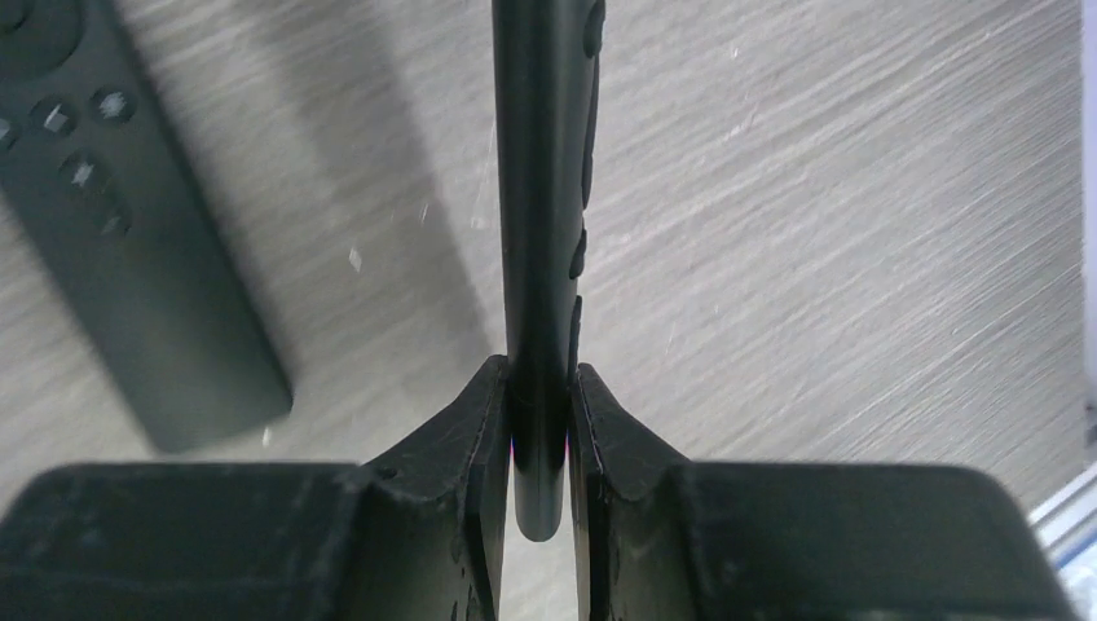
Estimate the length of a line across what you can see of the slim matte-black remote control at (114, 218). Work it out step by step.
Physical size ≈ 4.0 cm
Edge pixels: (41, 254), (195, 181)
Apparent size = √((195 − 41)² + (254 − 181)²) = 170 px
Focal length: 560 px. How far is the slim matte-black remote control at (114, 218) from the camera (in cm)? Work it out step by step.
Depth = focal length × physical size ÷ apparent size = 560 × 4.0 ÷ 170 = 13.2 cm
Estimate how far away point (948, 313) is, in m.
0.268
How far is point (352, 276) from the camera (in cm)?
17.3
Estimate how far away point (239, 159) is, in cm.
15.5
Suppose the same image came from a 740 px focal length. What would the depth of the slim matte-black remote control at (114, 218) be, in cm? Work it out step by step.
Depth = focal length × physical size ÷ apparent size = 740 × 4.0 ÷ 170 = 17.4 cm
